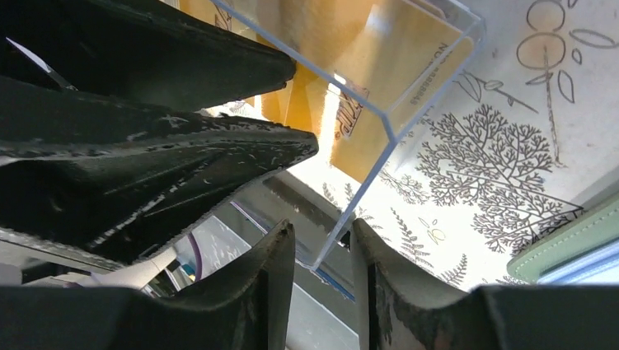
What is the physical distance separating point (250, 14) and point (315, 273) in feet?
0.713

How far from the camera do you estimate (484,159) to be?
0.136 metres

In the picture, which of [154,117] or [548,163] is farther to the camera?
[548,163]

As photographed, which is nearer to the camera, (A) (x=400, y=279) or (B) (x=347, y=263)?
(A) (x=400, y=279)

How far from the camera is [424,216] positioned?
0.589 ft

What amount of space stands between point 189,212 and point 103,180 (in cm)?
3.0

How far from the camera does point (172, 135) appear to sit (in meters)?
0.094

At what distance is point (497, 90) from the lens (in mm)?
117

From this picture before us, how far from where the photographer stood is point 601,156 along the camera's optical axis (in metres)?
0.108

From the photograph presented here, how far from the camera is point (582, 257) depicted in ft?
0.408

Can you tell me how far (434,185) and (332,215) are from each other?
89mm

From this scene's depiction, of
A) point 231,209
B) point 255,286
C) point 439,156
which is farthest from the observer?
point 231,209

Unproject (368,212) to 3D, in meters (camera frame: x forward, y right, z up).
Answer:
(0.208, 0.034, -0.022)

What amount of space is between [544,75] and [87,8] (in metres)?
0.137

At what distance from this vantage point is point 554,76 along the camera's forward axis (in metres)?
0.104

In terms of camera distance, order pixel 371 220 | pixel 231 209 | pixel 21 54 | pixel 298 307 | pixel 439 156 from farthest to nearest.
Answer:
pixel 298 307 > pixel 231 209 > pixel 371 220 > pixel 439 156 > pixel 21 54

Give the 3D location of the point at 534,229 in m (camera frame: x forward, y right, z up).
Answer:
(0.140, 0.092, -0.022)

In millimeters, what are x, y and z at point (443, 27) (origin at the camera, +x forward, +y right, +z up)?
(114, 44, 48)

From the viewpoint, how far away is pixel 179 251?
2.181ft

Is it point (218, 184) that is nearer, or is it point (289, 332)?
point (218, 184)

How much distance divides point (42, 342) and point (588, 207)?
15.0 cm

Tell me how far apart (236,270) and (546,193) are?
11.4cm

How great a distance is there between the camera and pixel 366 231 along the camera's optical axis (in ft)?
0.404
